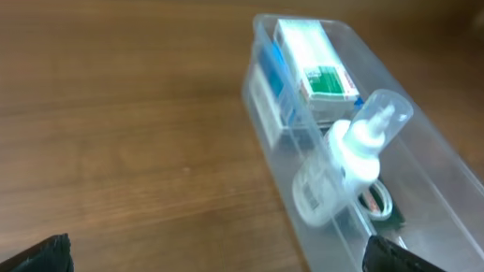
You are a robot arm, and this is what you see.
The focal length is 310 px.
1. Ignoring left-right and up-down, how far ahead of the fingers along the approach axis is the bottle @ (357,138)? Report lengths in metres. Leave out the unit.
0.138
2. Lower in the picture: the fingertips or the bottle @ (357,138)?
the fingertips
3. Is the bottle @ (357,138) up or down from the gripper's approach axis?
down
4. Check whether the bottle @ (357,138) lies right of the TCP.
yep
